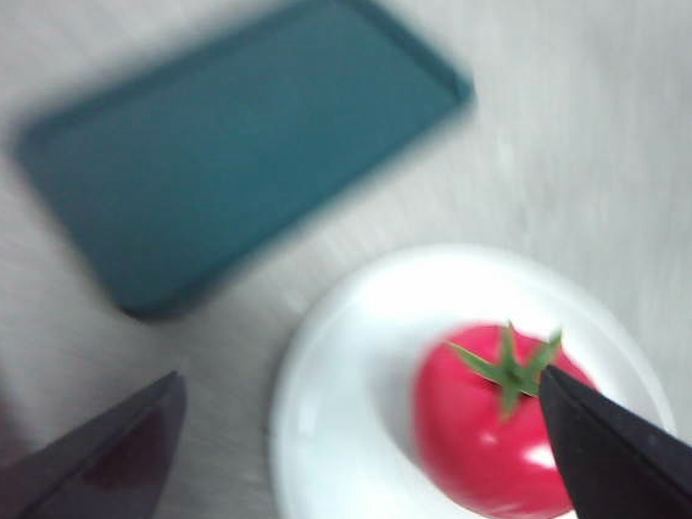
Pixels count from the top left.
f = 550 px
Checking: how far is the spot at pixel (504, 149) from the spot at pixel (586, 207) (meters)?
My estimate is 0.063 m.
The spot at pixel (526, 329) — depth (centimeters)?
It's 29.2 cm away.
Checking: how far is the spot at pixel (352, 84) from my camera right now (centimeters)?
37.1 cm from the camera.
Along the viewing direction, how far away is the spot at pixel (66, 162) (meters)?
About 0.331 m.
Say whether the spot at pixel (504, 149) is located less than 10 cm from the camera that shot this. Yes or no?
No
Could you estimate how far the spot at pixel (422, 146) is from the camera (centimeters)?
The depth is 35.5 cm.
